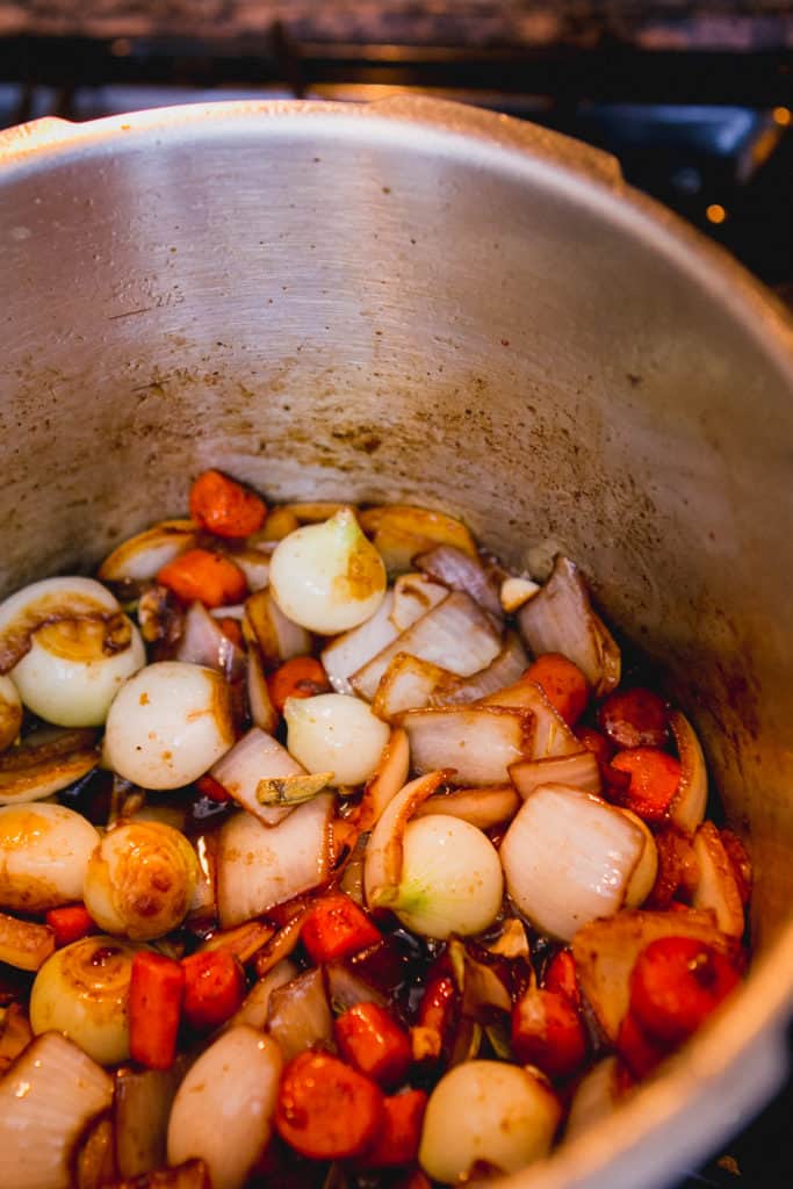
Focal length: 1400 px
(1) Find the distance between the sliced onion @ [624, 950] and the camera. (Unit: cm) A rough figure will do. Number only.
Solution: 29
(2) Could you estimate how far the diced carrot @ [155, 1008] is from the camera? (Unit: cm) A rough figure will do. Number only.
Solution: 30
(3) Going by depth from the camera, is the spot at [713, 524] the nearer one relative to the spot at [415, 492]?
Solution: yes
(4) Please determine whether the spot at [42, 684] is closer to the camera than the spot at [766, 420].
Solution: no
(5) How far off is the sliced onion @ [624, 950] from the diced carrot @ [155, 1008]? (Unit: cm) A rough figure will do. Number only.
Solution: 10
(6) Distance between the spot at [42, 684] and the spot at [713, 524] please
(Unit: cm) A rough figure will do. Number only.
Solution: 17
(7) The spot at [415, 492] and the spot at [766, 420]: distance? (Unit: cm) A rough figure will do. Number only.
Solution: 13
